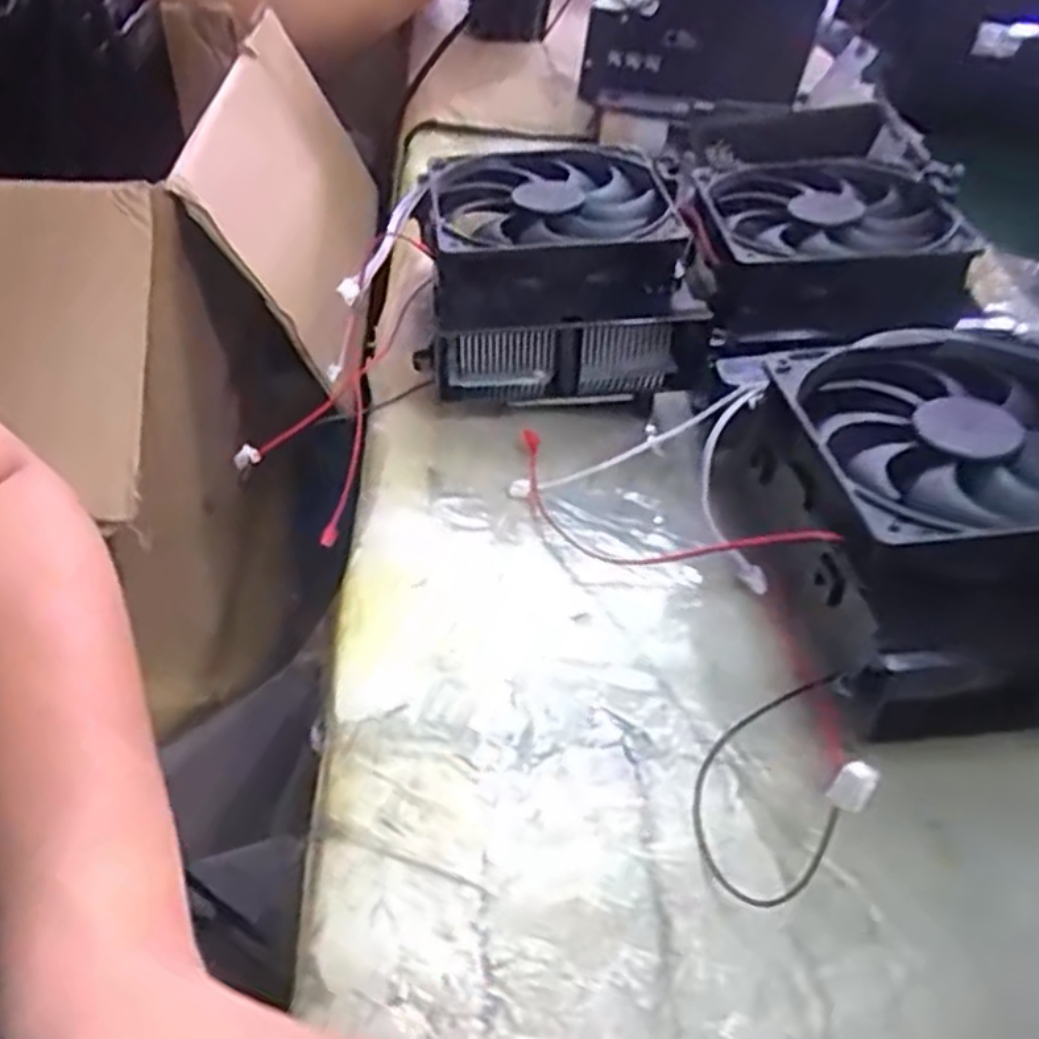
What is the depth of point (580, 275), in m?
0.48
